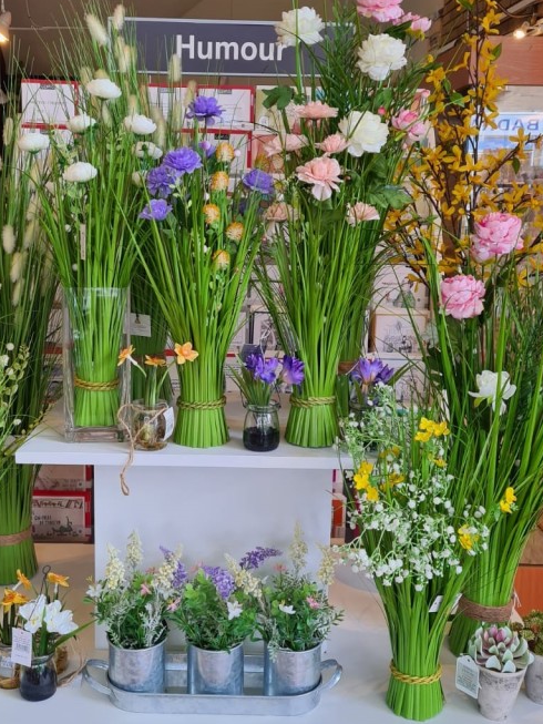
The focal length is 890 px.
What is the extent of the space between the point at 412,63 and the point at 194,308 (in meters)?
0.57

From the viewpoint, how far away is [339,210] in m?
1.50

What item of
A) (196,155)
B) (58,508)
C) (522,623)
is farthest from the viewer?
(58,508)

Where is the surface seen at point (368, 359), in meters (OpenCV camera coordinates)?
(0.18, 0.00, 1.65)

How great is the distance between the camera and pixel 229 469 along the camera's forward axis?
1.74 meters

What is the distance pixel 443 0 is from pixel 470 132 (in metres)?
5.79

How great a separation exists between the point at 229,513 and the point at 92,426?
13.9 inches

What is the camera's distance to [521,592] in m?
3.34

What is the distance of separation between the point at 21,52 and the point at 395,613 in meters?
8.70

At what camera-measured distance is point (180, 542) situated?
5.80 feet

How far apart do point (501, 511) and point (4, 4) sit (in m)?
8.31

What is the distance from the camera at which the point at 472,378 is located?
1.49 meters

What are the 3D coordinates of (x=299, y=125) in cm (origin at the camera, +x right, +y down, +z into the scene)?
(5, -41, 156)

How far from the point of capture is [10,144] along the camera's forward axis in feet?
5.48

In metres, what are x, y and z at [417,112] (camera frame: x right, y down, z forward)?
(0.25, -0.43, 1.57)

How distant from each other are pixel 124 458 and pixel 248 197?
502mm

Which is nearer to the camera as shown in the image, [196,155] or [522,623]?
[196,155]

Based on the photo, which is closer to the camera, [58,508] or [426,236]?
[426,236]

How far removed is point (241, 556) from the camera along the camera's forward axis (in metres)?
1.79

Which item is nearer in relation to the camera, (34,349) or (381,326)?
(34,349)

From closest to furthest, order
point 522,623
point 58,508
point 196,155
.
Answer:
1. point 196,155
2. point 522,623
3. point 58,508

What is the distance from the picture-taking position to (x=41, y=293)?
5.80 feet

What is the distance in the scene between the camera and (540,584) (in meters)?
3.32
